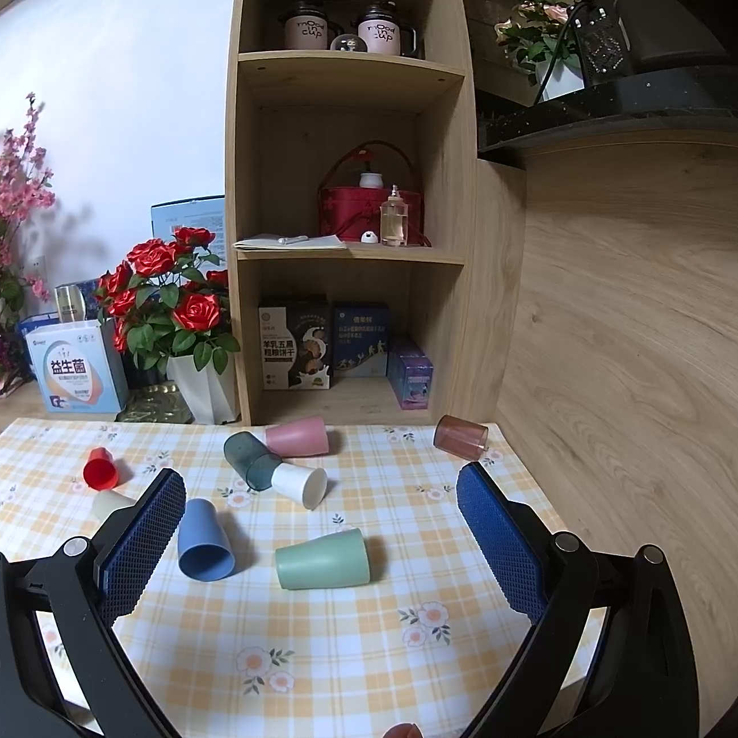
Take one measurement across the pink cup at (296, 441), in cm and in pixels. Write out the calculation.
Actual span: about 6.2 cm
Endpoints: (293, 421), (299, 456)
Span in the image = sqrt((299 - 293)^2 + (456 - 421)^2) = 36 px
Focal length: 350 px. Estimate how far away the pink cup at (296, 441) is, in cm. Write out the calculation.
Depth = focal length * actual span / span in the image = 350 * 6.2 / 36 = 60.3 cm
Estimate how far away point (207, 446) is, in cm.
65.7
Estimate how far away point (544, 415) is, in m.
0.529
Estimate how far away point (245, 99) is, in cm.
50.8
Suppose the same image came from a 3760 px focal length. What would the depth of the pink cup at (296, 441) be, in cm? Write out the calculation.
Depth = focal length * actual span / span in the image = 3760 * 6.2 / 36 = 647.6 cm
